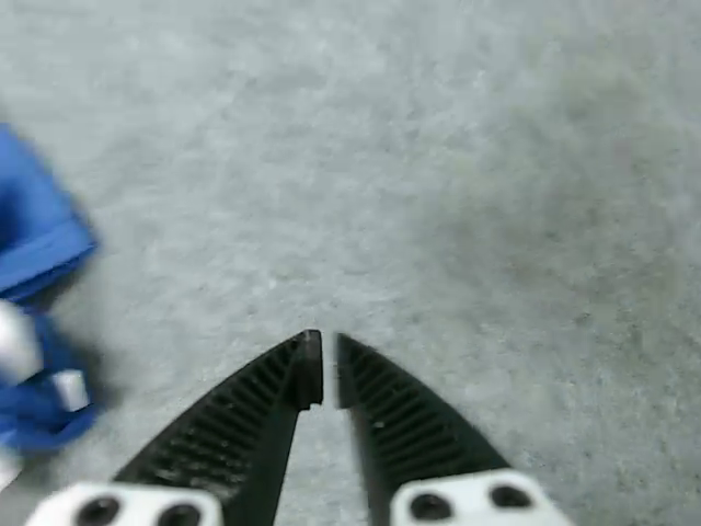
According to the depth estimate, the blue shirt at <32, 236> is 209 millimetres from the camera.
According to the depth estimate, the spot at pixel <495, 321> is 198 millimetres from the camera.
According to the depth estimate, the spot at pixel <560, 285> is 197 millimetres from the camera.
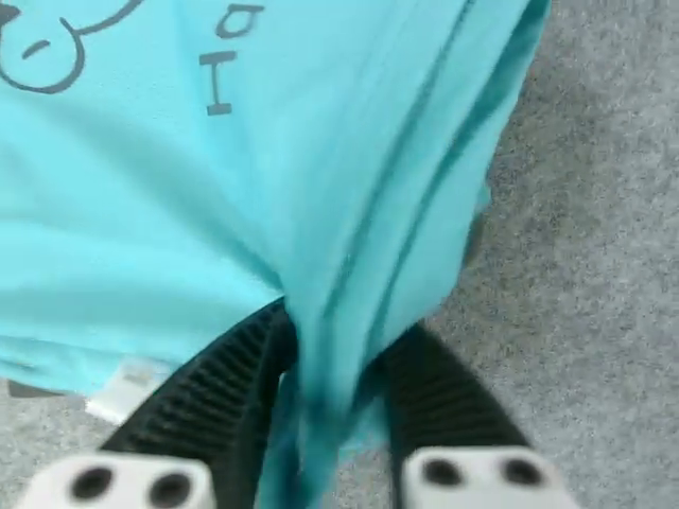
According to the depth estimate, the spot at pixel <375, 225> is 124 millimetres from the camera.
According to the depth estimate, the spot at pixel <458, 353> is 238 millimetres from the camera.
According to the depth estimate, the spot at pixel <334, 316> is 125 millimetres from the camera.
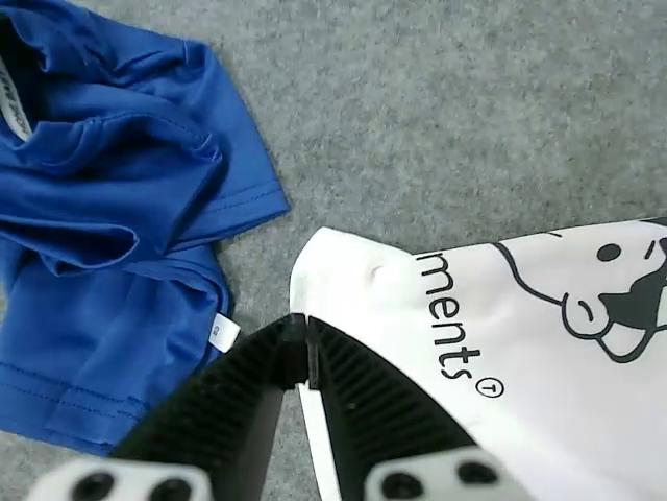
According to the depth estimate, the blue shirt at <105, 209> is 197 millimetres from the camera.
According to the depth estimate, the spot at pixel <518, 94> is 230 millimetres from the camera.
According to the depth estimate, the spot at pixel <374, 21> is 236 millimetres from the camera.
